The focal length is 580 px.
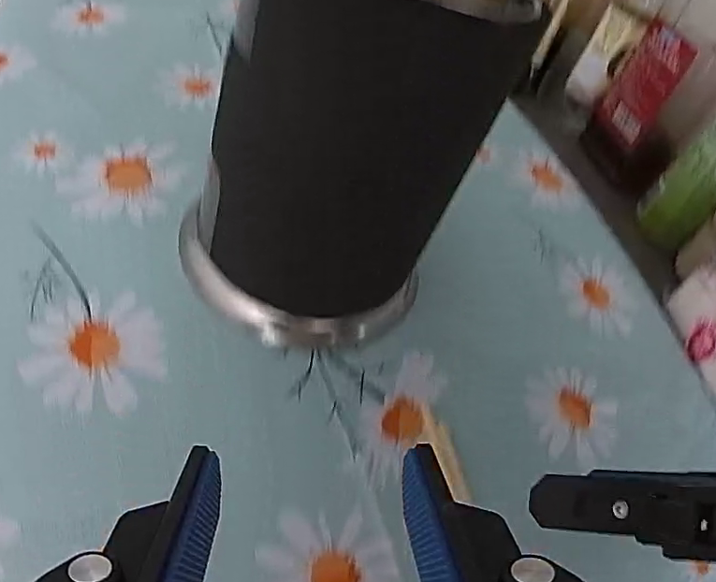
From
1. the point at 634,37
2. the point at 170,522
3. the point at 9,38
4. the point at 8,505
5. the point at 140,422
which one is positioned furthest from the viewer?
the point at 634,37

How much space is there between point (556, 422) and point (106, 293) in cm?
22.2

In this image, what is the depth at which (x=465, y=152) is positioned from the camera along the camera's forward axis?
7.92 inches

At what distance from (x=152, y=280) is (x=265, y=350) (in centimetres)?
6.2

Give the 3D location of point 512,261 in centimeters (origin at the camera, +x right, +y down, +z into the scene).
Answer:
(9.3, -1.8, 33.9)

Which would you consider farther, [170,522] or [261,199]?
[261,199]

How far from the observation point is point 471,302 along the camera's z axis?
0.305m

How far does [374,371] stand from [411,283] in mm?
56

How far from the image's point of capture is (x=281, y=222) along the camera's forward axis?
213mm

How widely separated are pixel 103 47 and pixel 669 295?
1.453ft

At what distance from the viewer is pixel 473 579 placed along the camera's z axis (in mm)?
78

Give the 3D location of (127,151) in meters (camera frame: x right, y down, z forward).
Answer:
(-0.126, -0.079, 0.297)

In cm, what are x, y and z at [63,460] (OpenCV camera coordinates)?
(-10.8, 6.2, 18.7)

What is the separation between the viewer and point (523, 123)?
0.456 metres

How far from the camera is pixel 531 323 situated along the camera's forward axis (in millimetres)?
311

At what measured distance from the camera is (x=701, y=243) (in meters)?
0.372

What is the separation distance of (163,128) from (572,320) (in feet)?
0.867

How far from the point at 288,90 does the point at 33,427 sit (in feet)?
0.505

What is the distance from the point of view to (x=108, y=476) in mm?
190

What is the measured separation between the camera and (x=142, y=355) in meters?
0.226

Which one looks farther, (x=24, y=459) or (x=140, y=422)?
(x=140, y=422)

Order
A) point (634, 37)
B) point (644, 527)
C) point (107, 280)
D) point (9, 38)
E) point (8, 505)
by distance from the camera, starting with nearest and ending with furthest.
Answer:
point (644, 527) < point (8, 505) < point (107, 280) < point (9, 38) < point (634, 37)

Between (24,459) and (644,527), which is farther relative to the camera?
(24,459)
